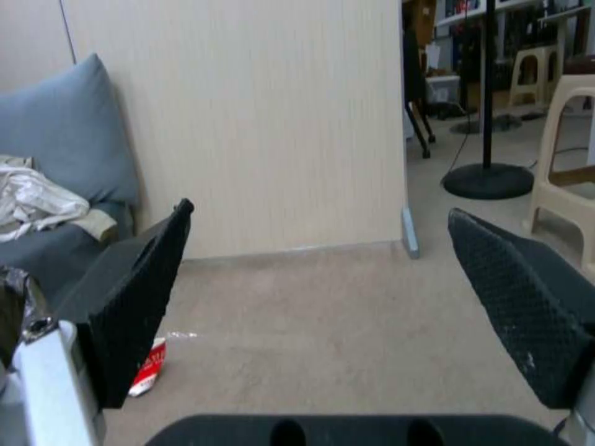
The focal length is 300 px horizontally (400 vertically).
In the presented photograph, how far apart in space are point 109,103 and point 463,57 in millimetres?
3651

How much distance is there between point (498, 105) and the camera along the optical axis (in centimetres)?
332.7

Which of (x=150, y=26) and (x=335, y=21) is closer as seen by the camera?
(x=335, y=21)

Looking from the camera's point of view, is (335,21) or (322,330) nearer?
(322,330)

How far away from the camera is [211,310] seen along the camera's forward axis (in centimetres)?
104.3

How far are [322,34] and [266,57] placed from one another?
21.2cm

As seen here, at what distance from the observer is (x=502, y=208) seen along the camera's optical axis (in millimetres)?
1310

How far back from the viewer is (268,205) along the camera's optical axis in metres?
1.260

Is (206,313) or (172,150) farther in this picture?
(172,150)

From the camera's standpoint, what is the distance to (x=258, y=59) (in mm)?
1120

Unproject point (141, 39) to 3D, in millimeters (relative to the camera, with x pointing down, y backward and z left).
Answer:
(-535, -1161, 604)

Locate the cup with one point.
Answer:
(148, 368)

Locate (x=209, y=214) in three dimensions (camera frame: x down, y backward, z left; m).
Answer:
(-0.031, -1.308, 0.382)

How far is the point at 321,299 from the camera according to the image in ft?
3.253

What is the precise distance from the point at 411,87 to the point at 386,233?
1.238m

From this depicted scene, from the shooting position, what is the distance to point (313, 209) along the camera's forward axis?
123.7 centimetres

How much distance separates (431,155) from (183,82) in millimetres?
1719

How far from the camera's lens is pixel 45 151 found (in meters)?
1.153
